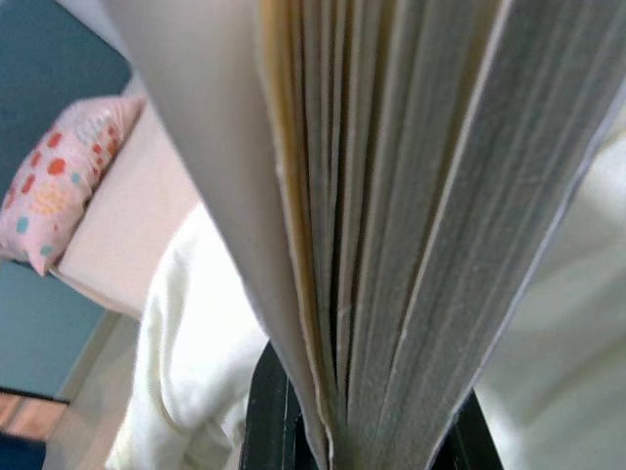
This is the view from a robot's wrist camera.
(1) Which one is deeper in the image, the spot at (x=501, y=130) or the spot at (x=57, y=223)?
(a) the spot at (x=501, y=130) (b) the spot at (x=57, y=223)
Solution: b
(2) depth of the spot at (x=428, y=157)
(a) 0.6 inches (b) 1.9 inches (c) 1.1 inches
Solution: b
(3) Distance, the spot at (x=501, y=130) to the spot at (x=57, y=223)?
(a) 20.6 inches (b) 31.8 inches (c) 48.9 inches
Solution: c
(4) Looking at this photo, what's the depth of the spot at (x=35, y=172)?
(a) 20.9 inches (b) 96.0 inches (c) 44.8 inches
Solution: c
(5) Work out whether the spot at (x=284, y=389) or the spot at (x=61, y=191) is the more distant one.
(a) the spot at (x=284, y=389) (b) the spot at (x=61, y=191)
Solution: b
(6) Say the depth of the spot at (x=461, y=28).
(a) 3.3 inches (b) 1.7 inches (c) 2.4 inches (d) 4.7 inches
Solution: b
